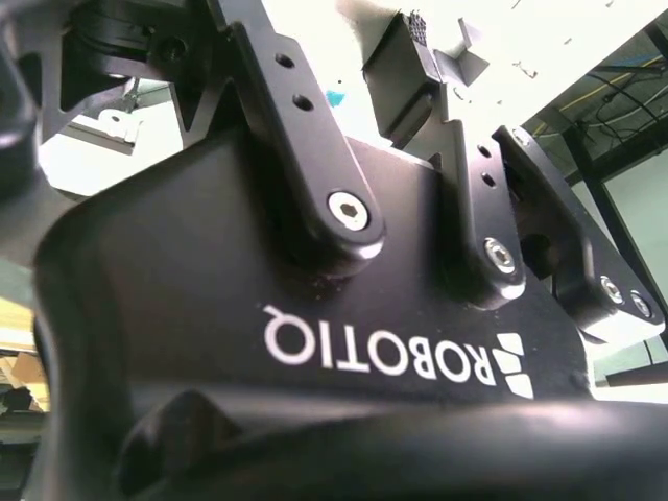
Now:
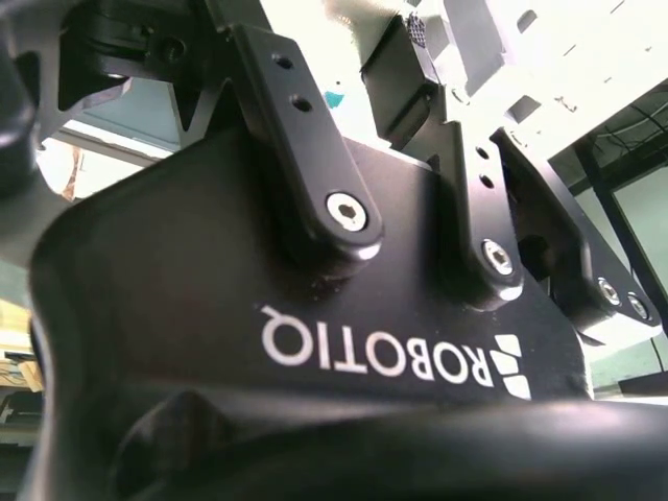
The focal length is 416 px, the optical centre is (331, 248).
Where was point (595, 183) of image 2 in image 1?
[586, 174]
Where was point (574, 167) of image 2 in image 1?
[565, 158]
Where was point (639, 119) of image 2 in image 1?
[632, 108]
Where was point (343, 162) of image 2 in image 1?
moved
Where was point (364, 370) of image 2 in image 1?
moved
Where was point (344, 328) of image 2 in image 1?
moved
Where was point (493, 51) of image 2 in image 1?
out of view
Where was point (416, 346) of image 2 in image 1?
moved
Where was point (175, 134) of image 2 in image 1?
hidden
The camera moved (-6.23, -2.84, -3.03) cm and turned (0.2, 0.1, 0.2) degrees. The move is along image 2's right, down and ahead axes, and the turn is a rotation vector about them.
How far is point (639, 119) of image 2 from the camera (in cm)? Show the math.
In image 1: (632, 108)
Lens distortion: small
Corrected for the turn = (632, 108) rotated by (-0.2, -0.1, -0.2) degrees = (630, 109)
Shift in y = 109 − 119 = -10 px
Pixels from centre = 109 − 248 = -139 px
Depth = (focal length × move down − pixels from centre × move ahead) / shift = (416 × (-2.84) − (-139) × (-3.03)) / (-10) = (-1181.44 − 421.17) / (-10) = -1602.61 / (-10) = 160.3 cm
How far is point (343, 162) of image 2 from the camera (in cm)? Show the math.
In image 1: it moved, so can't triangulate
Depth by eye ≈ 8.3 cm
